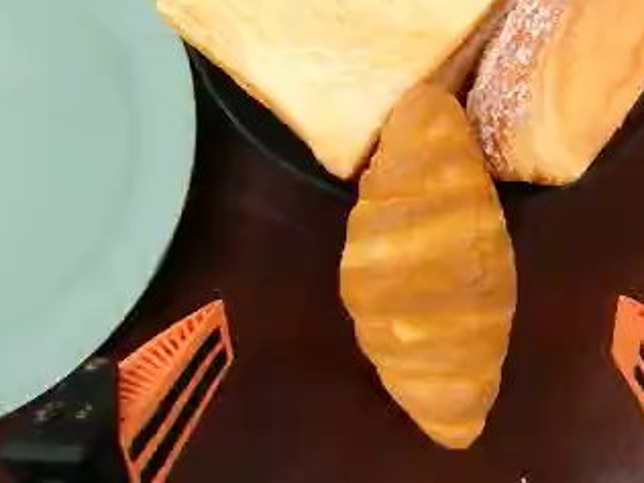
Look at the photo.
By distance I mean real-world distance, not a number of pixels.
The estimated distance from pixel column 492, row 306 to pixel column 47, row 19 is 10.0 in.
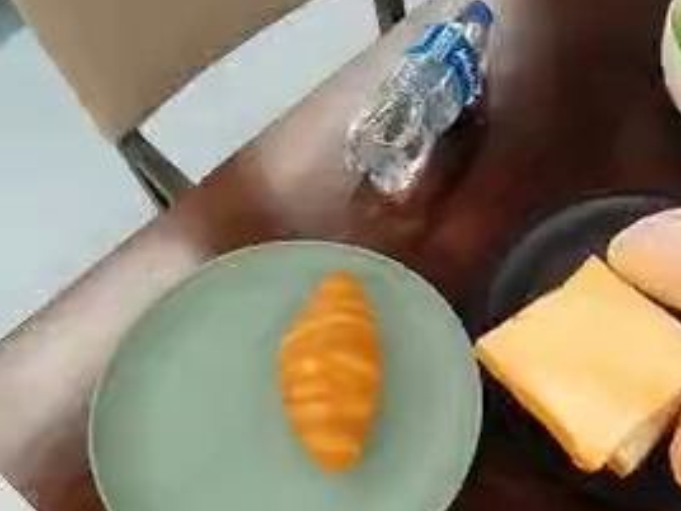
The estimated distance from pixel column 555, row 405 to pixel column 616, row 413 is 1.5 in.
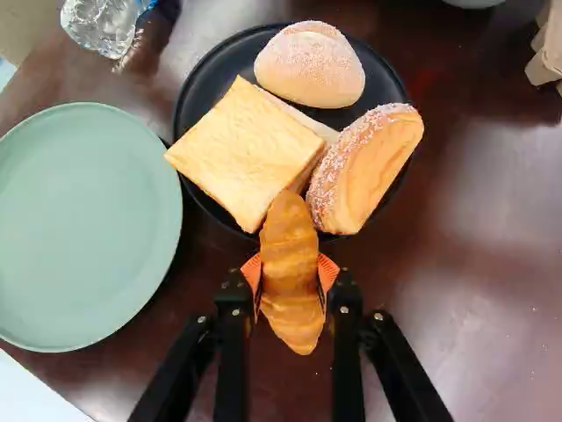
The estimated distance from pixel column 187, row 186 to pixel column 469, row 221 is 11.8 in.
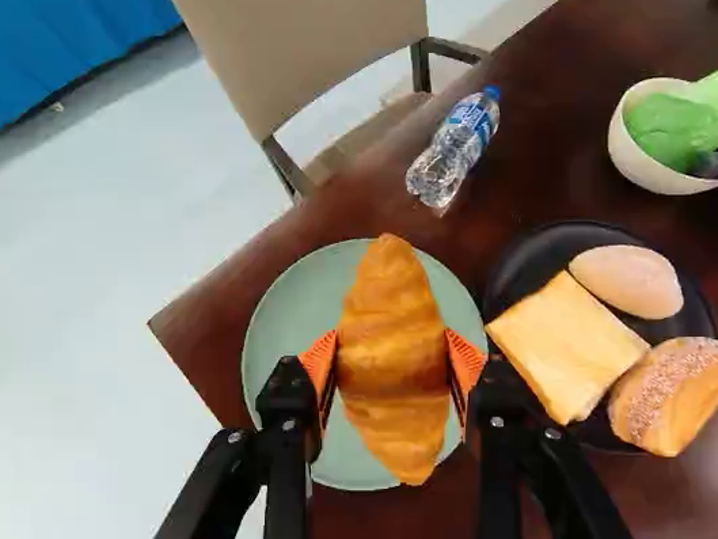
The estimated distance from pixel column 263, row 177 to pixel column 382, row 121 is 26.8 in.
